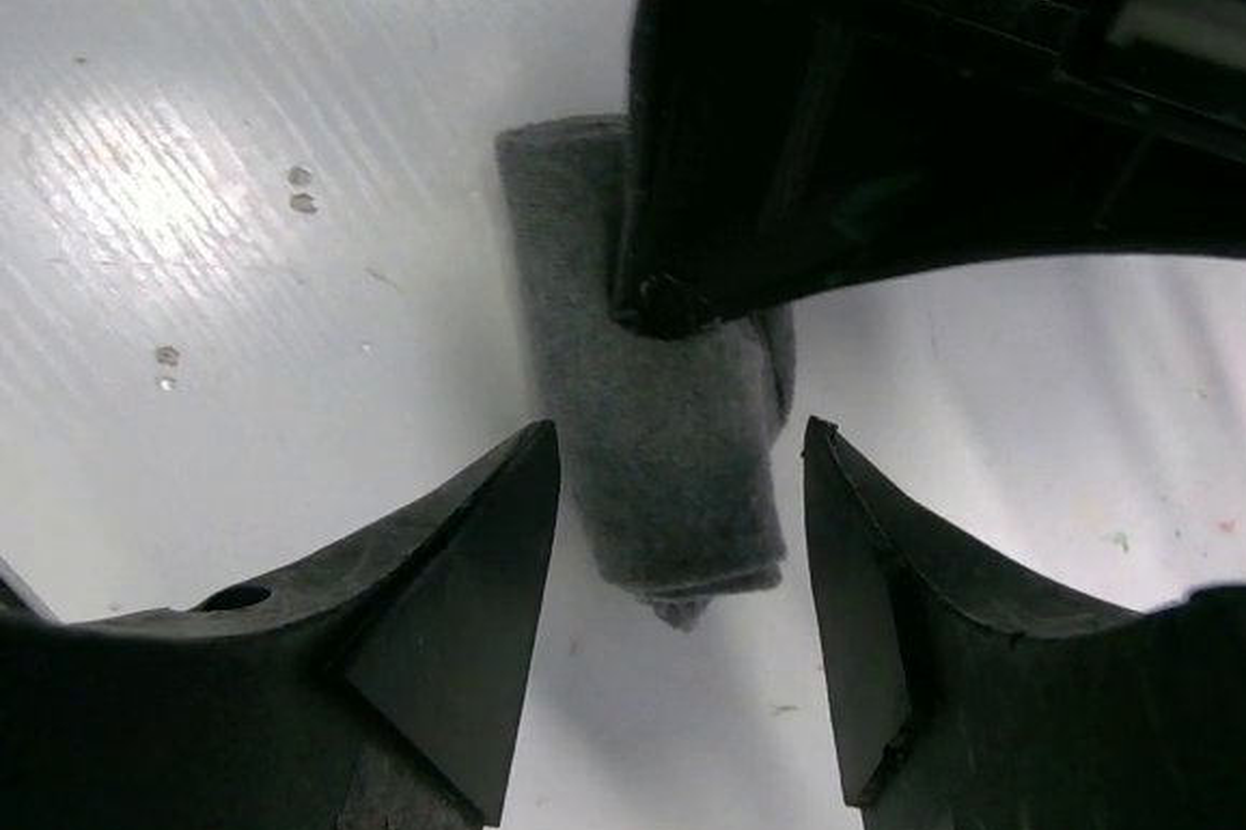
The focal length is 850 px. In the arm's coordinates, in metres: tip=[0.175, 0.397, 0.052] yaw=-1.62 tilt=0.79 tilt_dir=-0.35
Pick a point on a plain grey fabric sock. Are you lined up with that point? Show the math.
Plain grey fabric sock: pixel (669, 427)
Going straight down, the gripper lands at: (664, 430)
Gap right in the picture ≈ 0.001 m
Gap up in the picture ≈ 0.001 m
Picture right, in the arm's axes = (cos(yaw), sin(yaw)) = (cos(-1.62), sin(-1.62)) = (-0.049, -0.999)
Picture up, in the arm's axes = (-sin(yaw), cos(yaw)) = (0.999, -0.049)
Move = gap right × picture right + gap up × picture up = 0.001 × (-0.049, -0.999) + 0.001 × (0.999, -0.049) = (0.001, -0.001) m
Goal = tip + move = (0.175, 0.397) + (0.001, -0.001) = (0.176, 0.396) m
Distance to move = √(0.001² + (-0.001)²) = 0.001 m
Lined up (within 0.02 m)? 0.001 < 0.02, so yes
